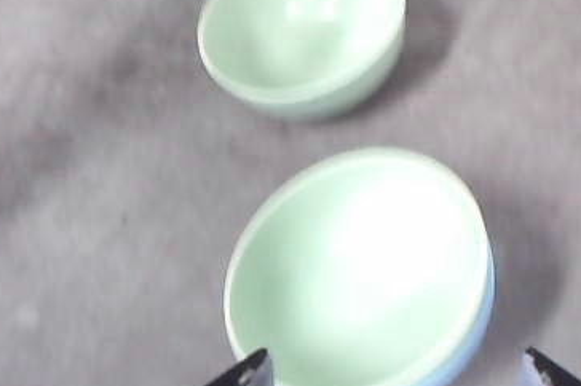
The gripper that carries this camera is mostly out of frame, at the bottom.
Need the vertical delta between the gripper's pointing axis and the bowl located at (300, 24) in end-effector coordinates. Give it in cm.
Answer:
up 2.4 centimetres
From the wrist camera, does the bowl located at (300, 24) show up left or right of the gripper?
Answer:
left
If we only count the gripper's forward direction, how far is the bowl located at (300, 24) from the fingertips? Give it in cm.
Answer:
40.3 centimetres
